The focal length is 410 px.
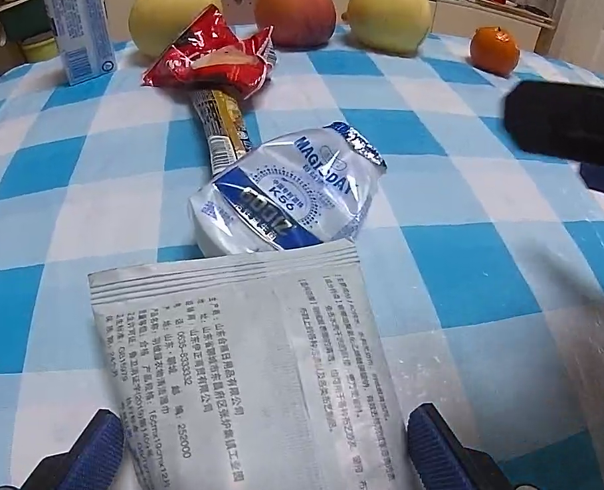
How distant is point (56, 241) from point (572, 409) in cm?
24.5

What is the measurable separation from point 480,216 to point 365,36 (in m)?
0.233

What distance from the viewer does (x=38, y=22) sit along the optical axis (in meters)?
1.032

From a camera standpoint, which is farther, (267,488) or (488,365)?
(488,365)

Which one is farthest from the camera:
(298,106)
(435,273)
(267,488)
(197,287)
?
(298,106)

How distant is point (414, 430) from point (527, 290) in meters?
0.105

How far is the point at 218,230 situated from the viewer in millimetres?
150

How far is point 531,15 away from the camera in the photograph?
130.8cm

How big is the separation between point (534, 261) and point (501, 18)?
160.8 cm

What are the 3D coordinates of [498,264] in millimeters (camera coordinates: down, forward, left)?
(7, 180, -95)

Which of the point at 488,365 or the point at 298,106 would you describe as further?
the point at 298,106

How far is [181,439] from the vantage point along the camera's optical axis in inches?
3.79

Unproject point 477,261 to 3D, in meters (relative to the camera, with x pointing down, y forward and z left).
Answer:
(0.006, 0.181, -0.083)

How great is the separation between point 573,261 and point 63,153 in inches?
12.13

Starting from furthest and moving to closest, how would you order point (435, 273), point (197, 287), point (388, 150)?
1. point (388, 150)
2. point (435, 273)
3. point (197, 287)

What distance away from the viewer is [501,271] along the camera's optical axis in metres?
0.177

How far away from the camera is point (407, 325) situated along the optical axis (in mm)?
154

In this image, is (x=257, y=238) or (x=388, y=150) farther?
(x=388, y=150)

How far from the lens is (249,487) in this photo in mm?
90

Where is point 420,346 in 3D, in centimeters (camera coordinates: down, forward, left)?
(3.7, 14.8, -4.6)

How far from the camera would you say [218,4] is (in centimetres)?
30.4

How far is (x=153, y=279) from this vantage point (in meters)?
0.127

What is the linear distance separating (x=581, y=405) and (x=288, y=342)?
0.129 m
